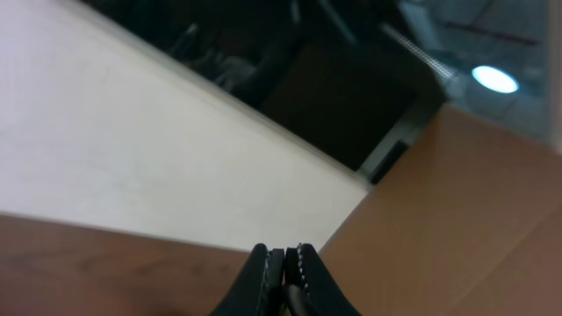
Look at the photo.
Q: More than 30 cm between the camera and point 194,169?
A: Yes.
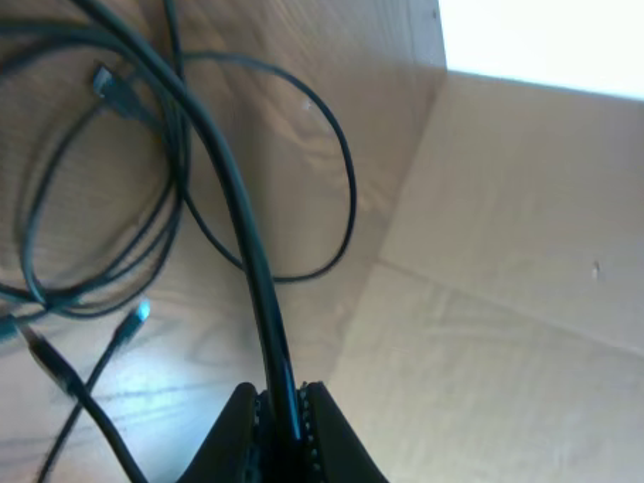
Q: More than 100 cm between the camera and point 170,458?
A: No.
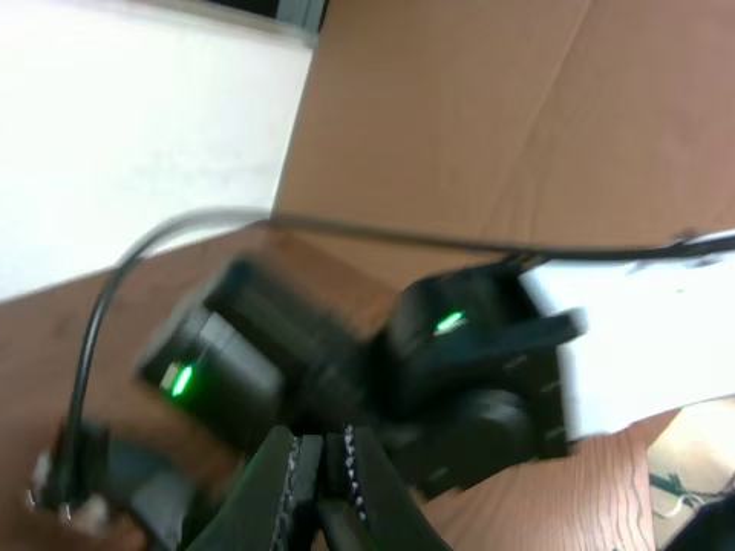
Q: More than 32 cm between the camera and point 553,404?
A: No.
